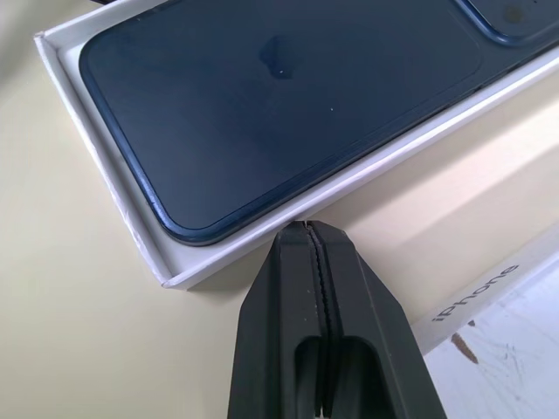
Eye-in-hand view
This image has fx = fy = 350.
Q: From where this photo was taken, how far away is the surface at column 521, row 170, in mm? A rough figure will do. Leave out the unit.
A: 116
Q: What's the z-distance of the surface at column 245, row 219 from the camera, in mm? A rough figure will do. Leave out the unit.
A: 95
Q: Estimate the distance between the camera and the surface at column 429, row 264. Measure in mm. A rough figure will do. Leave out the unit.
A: 108
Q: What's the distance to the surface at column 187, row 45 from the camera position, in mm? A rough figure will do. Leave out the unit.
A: 104
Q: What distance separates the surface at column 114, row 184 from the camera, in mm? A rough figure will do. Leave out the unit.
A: 98
